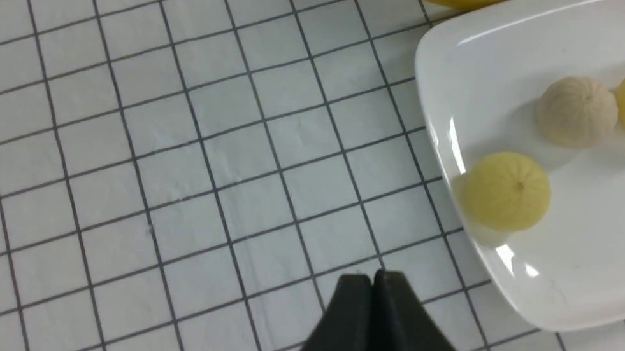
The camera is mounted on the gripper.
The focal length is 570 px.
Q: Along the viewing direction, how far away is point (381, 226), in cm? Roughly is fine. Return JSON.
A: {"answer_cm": 40}
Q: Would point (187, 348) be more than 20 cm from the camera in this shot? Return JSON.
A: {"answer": true}
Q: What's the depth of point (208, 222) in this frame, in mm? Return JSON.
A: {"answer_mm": 410}
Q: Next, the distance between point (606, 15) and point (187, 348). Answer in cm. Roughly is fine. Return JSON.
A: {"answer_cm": 39}
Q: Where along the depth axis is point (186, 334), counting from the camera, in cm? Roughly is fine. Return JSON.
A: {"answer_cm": 39}
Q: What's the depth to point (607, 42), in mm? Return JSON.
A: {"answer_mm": 420}
